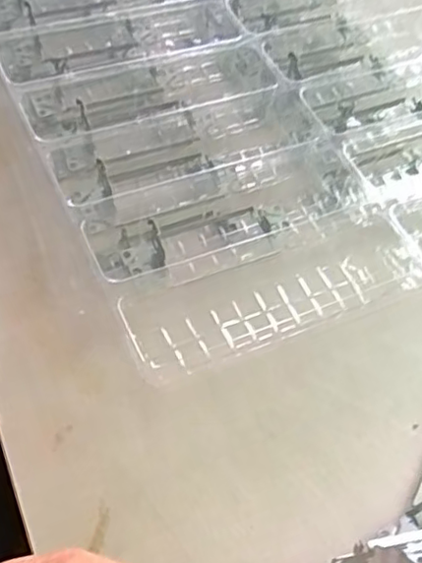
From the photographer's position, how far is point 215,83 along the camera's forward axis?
17.74 inches

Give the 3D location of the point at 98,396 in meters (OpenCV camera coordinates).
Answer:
(-0.064, 0.066, 0.332)

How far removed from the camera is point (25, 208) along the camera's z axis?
40.9 cm

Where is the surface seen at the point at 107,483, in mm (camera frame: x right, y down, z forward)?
(-55, 107, 304)

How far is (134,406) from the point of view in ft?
1.07

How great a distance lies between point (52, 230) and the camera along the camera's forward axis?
1.303ft

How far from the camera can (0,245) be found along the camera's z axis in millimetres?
392

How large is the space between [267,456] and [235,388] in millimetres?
42

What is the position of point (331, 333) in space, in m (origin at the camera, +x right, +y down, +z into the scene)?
(0.073, 0.034, 0.368)

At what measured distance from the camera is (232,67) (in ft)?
1.49

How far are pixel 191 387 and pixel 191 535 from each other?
0.261 ft

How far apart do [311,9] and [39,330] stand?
333 mm

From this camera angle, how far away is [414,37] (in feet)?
1.61

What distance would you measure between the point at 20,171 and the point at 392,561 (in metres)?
0.34

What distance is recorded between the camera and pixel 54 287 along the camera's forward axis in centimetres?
37.6

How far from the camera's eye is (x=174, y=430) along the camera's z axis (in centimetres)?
32.2
